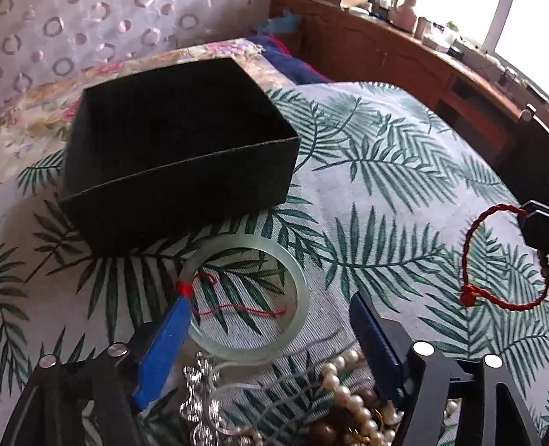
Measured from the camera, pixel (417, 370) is 6.3 centimeters away.
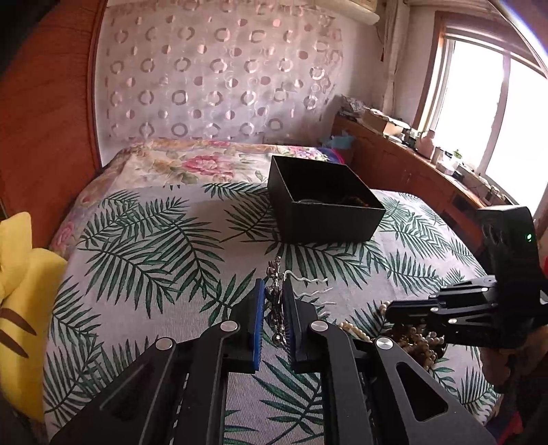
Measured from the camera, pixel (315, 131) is 203.8 centimeters away.
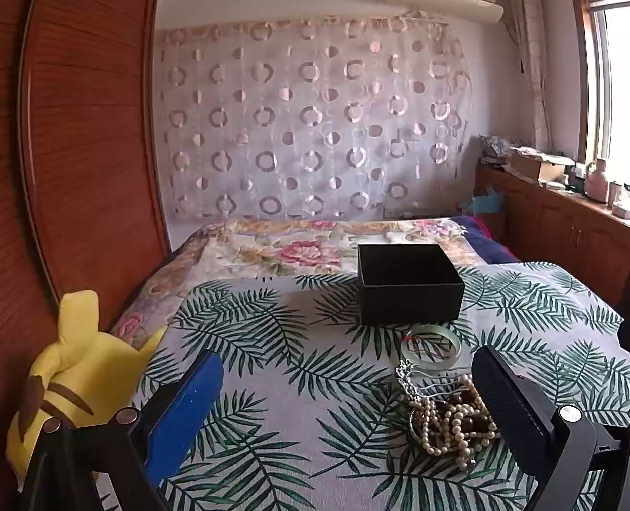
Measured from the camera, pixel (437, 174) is 213.0 centimeters away.
